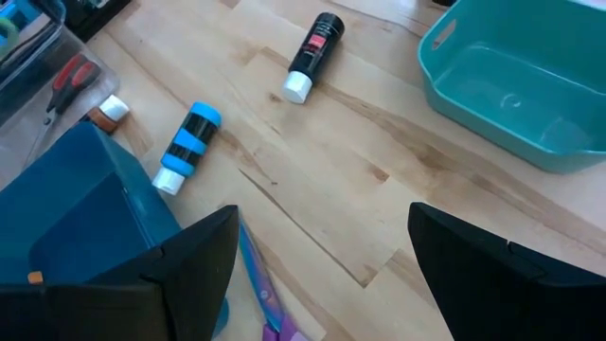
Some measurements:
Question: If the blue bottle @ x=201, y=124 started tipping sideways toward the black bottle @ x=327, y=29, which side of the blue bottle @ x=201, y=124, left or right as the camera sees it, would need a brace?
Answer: right

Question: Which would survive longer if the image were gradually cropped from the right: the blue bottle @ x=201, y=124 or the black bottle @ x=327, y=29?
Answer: the blue bottle

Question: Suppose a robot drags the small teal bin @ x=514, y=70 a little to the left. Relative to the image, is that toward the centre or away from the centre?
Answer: toward the centre

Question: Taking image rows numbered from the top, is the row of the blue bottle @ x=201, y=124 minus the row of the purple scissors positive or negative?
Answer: negative

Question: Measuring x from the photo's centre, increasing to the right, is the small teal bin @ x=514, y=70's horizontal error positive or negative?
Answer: positive

